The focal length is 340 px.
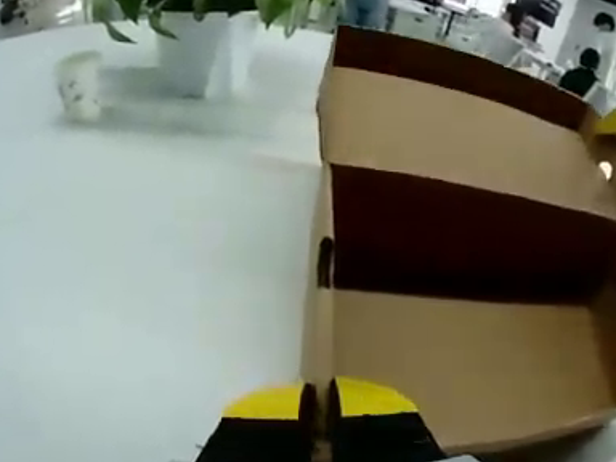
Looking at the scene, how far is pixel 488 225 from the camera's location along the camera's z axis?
0.213 m

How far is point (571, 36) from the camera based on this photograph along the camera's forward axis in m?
3.802

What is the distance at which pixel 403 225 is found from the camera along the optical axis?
216mm

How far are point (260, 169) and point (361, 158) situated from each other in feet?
0.483

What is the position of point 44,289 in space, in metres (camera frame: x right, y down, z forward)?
(-0.202, 0.044, 0.199)

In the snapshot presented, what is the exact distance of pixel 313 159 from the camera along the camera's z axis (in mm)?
366

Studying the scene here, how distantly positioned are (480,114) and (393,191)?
0.509 feet

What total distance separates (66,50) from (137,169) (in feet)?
2.150

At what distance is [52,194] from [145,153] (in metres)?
0.113

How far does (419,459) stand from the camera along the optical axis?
62mm

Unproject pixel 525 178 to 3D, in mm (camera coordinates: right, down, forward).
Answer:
(171, -42, 227)

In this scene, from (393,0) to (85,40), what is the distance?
3.040 meters

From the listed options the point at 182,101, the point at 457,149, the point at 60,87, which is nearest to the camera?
the point at 457,149

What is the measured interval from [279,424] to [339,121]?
0.680 feet

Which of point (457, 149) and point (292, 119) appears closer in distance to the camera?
point (457, 149)

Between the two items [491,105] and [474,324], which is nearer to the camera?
[474,324]

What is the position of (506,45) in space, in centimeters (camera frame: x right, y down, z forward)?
(162.4, -153.2, 214.7)

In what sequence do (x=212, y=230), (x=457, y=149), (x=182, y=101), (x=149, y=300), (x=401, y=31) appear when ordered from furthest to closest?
(x=401, y=31)
(x=182, y=101)
(x=212, y=230)
(x=457, y=149)
(x=149, y=300)

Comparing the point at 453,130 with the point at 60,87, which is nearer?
the point at 453,130

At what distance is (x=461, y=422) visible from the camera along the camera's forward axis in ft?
0.560

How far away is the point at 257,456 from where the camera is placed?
6.6 centimetres

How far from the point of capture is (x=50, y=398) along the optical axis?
148mm

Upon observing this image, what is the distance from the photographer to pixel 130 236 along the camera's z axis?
9.86 inches
